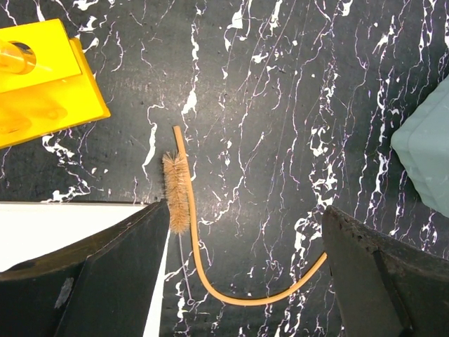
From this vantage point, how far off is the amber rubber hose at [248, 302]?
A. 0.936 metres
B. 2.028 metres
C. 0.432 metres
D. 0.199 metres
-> C.
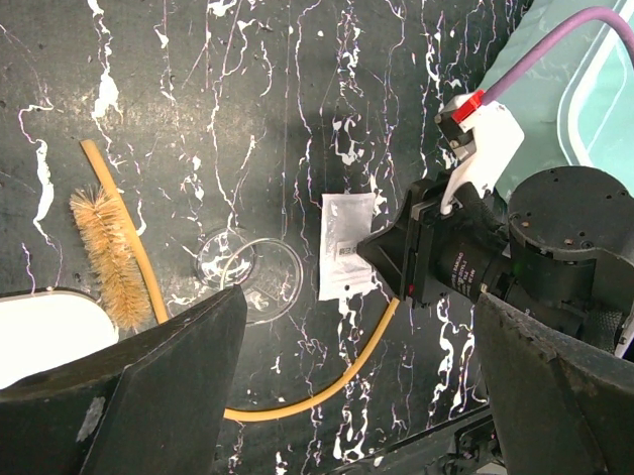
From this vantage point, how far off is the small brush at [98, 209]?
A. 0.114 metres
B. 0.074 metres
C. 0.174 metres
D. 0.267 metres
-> D.
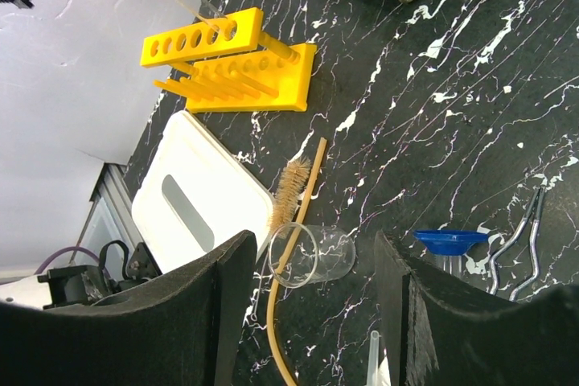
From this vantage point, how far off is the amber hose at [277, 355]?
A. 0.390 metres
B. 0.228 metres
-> A.
